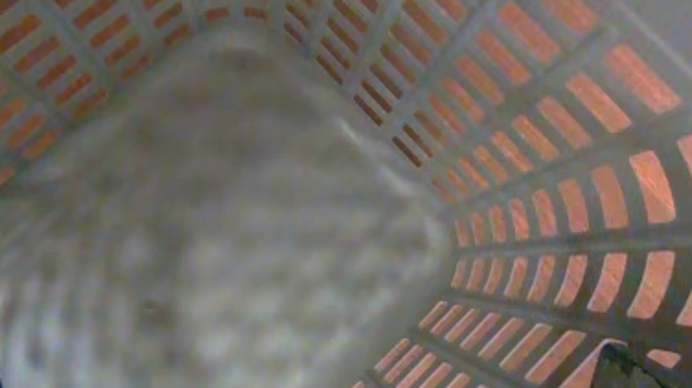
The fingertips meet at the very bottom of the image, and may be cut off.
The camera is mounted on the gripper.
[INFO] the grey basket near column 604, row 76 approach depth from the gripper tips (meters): 0.12
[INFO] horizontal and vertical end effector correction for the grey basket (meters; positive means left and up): [-0.10, 0.01]
